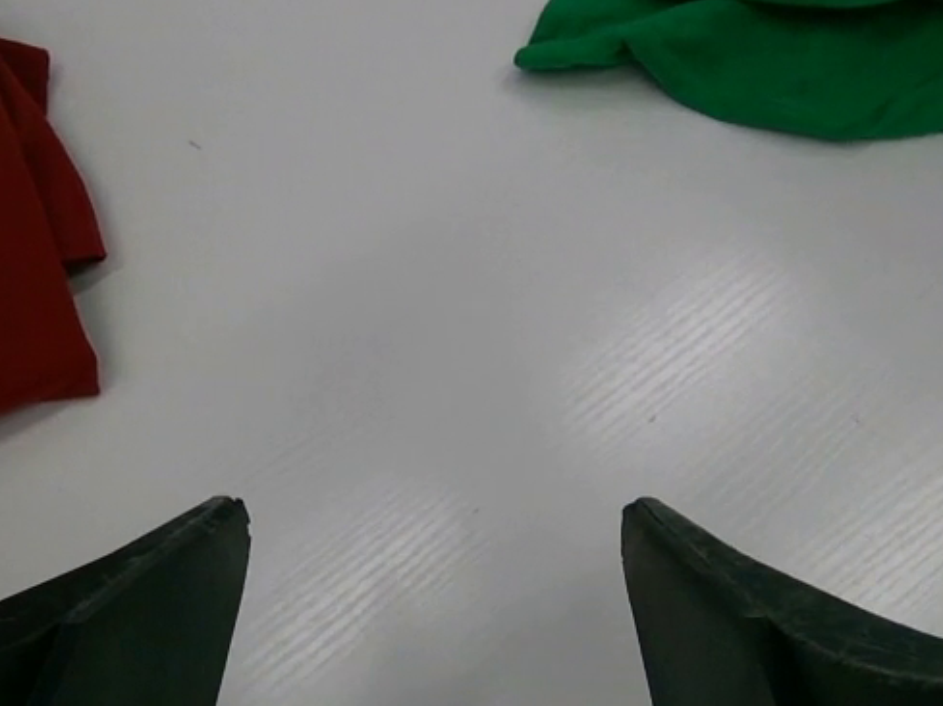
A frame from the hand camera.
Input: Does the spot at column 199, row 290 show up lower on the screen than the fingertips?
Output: no
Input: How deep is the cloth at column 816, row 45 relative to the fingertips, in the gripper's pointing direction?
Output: about 0.255 meters
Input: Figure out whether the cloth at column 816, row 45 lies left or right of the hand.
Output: right
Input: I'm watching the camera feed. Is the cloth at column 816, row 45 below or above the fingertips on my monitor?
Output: above
